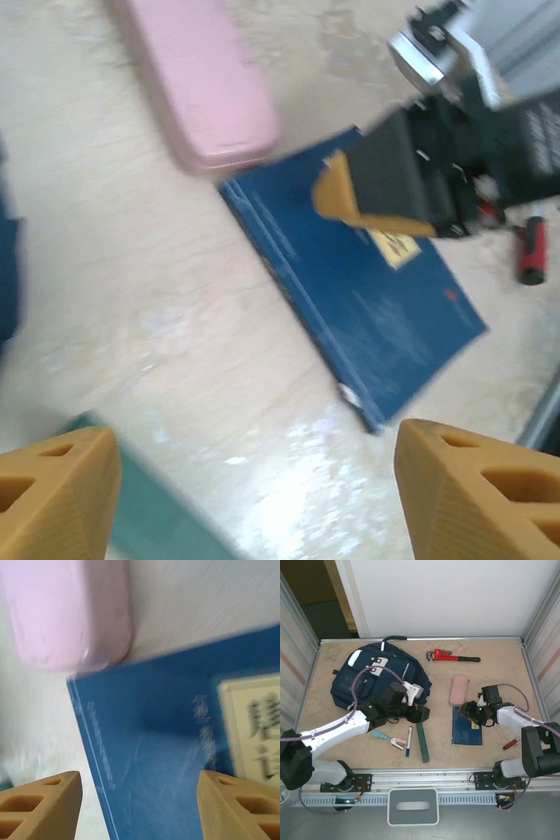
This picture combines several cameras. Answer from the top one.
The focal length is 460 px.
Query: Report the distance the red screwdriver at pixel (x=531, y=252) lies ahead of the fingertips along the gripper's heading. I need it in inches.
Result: 12.1 inches.
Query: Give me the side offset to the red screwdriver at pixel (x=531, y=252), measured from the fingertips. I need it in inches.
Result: Right: 9.6 inches.
